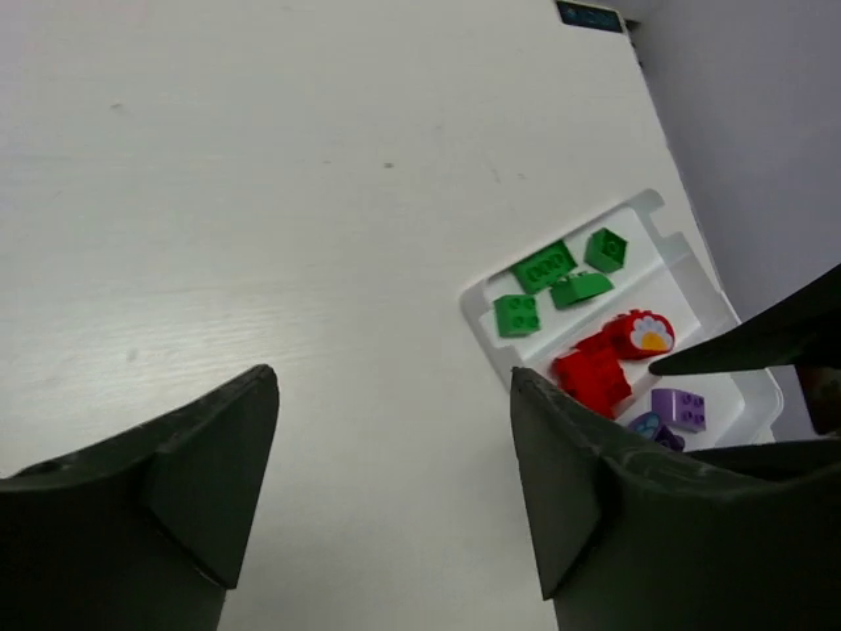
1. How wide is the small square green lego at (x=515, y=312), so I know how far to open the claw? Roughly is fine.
36 millimetres.
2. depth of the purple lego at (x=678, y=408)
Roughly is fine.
483 millimetres.
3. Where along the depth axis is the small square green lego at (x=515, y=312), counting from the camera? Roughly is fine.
436 millimetres.
